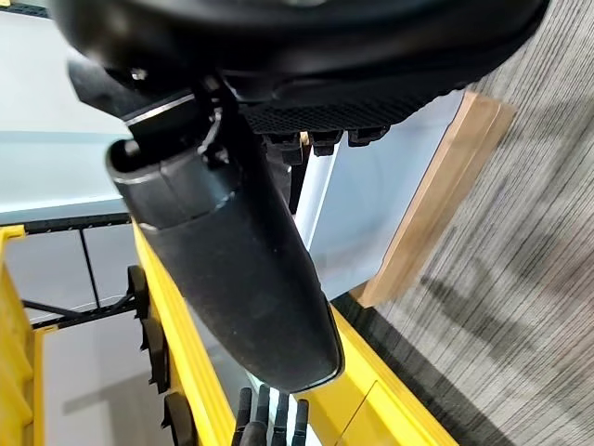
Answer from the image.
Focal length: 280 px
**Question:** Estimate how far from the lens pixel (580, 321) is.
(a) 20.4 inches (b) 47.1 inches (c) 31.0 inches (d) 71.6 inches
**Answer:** a

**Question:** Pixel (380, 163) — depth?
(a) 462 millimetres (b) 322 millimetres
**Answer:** a

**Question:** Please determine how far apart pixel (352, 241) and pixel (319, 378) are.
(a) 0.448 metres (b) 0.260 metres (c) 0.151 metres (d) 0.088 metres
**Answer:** a

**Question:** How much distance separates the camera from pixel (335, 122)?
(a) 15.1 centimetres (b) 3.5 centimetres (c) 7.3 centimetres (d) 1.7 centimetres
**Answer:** c

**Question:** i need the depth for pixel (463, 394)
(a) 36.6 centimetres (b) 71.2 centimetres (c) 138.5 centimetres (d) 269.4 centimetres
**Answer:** b

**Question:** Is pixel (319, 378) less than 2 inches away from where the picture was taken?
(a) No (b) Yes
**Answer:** a

